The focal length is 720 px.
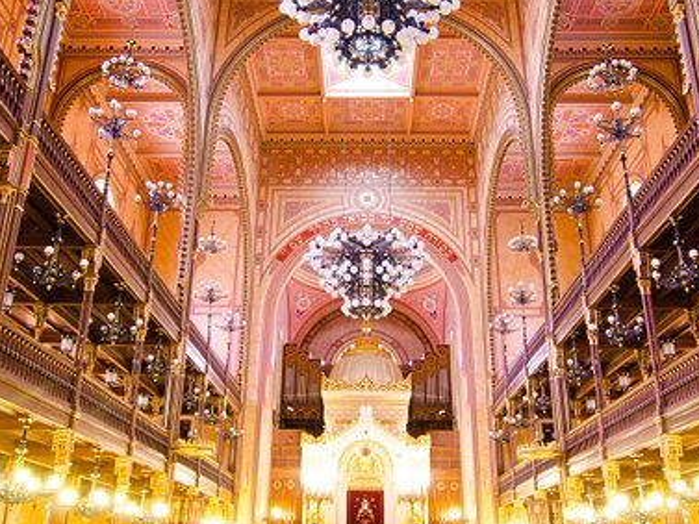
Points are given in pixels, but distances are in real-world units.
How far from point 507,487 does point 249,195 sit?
47.6 feet

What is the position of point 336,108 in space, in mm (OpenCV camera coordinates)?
(-480, -6013, 28043)

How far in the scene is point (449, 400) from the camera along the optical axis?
33.8 meters

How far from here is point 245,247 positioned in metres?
28.7

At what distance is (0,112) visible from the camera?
1055cm

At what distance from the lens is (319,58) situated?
997 inches

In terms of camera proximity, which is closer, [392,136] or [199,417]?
[199,417]

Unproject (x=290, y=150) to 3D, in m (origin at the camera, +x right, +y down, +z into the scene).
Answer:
(-2.43, -4.63, 29.92)

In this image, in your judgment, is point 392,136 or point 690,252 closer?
point 690,252

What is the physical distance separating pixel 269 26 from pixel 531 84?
26.6 feet

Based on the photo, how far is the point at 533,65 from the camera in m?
20.7

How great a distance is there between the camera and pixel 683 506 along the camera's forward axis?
1646 cm

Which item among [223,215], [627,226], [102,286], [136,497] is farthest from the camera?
[223,215]

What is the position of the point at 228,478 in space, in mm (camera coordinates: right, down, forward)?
(-4427, 8004, 27021)

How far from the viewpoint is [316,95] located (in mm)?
27335

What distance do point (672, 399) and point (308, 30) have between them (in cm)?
938

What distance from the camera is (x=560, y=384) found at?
19834 millimetres

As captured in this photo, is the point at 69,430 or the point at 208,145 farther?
the point at 208,145

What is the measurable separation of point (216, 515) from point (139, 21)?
16.4 meters

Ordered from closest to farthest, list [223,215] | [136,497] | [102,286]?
[102,286], [136,497], [223,215]

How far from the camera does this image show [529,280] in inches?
1109

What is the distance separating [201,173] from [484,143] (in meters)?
12.1

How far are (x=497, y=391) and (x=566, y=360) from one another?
260 inches
